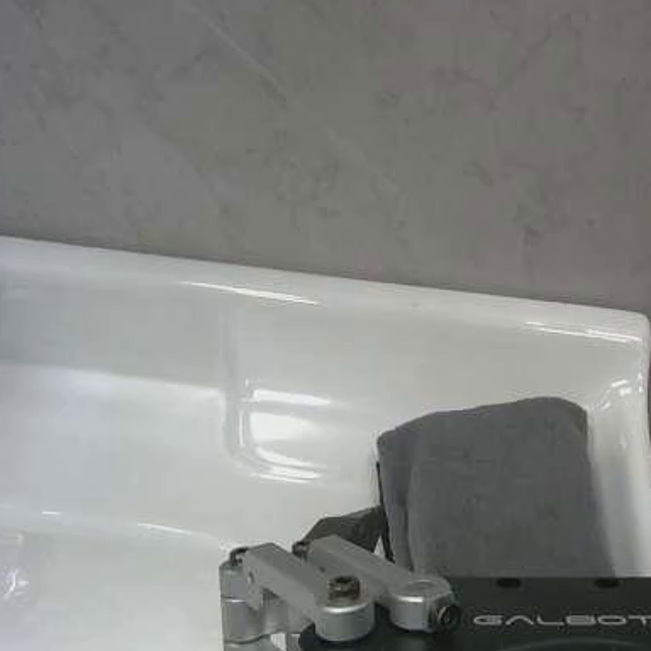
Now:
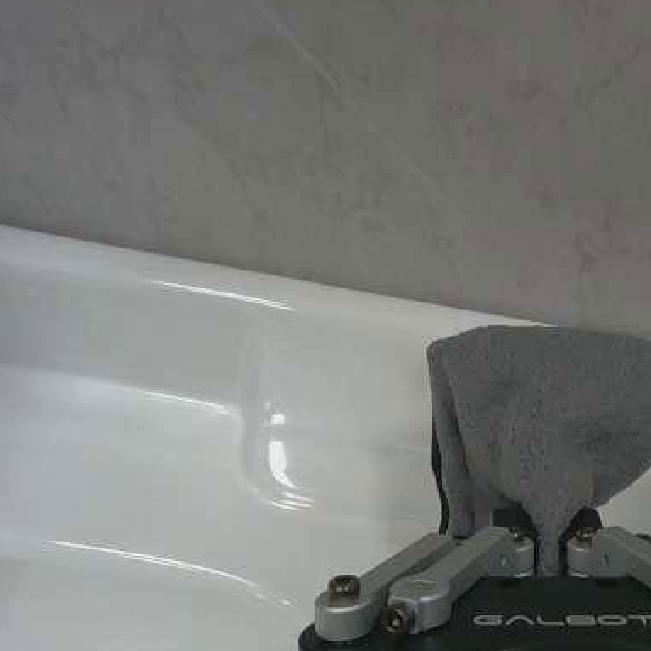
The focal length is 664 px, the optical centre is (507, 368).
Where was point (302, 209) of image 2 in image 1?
[263, 202]
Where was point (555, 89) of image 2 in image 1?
[478, 74]
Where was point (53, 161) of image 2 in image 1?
[37, 174]
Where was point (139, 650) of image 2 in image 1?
[137, 608]
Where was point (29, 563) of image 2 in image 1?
[37, 536]
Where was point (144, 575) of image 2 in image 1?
[139, 542]
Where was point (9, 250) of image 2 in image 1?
[4, 257]
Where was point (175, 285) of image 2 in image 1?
[154, 280]
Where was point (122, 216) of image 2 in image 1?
[103, 220]
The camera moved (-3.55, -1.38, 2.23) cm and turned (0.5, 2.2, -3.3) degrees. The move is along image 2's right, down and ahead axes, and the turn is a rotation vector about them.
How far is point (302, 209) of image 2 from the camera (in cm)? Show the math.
Match in image 1: (263, 202)
Lens distortion: small
Without the rotation = (263, 202) rotated by (-0.5, -2.2, 3.3) degrees = (244, 191)
Shift in x = 244 - 302 = -58 px
Pixels from centre = 244 - 507 = -263 px
Depth = (focal length · move right - pixels from centre · move ahead) / shift = (664 · (-3.55) - (-263) · 2.23) / (-58) = (-2357.2 - (-586.49)) / (-58) = -1770.71 / (-58) = 30.5 cm
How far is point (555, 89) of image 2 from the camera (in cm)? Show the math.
Match in image 1: (478, 74)
Lens distortion: small
Without the rotation = (478, 74) rotated by (-0.5, -2.2, 3.3) degrees = (469, 78)
Shift in x = 469 - 555 = -86 px
Pixels from centre = 469 - 507 = -38 px
Depth = (focal length · move right - pixels from centre · move ahead) / shift = (664 · (-3.55) - (-38) · 2.23) / (-86) = (-2357.2 - (-84.74)) / (-86) = -2272.46 / (-86) = 26.4 cm
